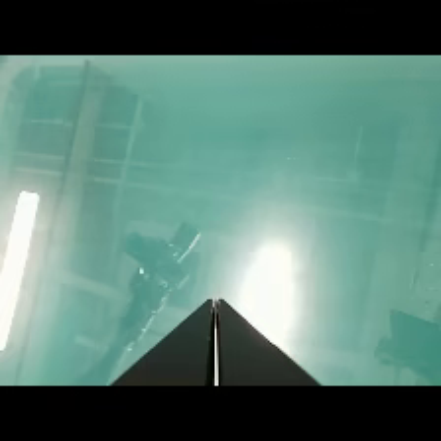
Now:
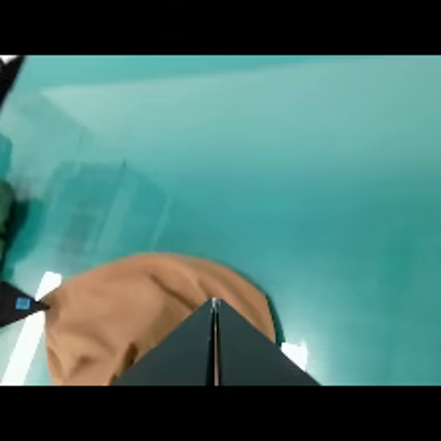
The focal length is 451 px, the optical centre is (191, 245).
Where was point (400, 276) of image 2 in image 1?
[356, 195]
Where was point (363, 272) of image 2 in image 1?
[315, 193]
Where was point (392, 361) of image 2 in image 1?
[347, 291]
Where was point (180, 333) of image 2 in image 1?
on the gripper
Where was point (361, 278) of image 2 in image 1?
[313, 200]
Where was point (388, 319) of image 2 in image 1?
[343, 245]
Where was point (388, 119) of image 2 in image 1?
out of view
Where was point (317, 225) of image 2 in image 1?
[264, 140]
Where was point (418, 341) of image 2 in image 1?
[374, 267]
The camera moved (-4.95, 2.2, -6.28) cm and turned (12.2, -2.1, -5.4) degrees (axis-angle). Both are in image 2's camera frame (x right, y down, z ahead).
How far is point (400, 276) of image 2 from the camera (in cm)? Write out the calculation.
In image 1: (356, 195)
Lens distortion: small
Corrected for the turn = (356, 195) rotated by (-12.2, 2.1, 5.4) degrees = (375, 308)
Parallax in y = 308 - 276 = 32 px
Pixels from centre = 308 - 245 = 63 px
Depth = (focal length * move down - pixels from centre * move ahead) / parallax = (451 * 2.2 - 63 * (-6.28)) / 32 = (992.2 - (-395.64)) / 32 = 1387.84 / 32 = 43.4 cm
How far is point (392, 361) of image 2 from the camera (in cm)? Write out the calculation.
In image 1: (347, 291)
Lens distortion: small
Corrected for the turn = (347, 291) rotated by (-12.2, 2.1, 5.4) degrees = (364, 410)
Parallax in y = 410 - 361 = 49 px
Pixels from centre = 410 - 245 = 165 px
Depth = (focal length * move down - pixels from centre * move ahead) / parallax = (451 * 2.2 - 165 * (-6.28)) / 49 = (992.2 - (-1036.2)) / 49 = 2028.4 / 49 = 41.4 cm
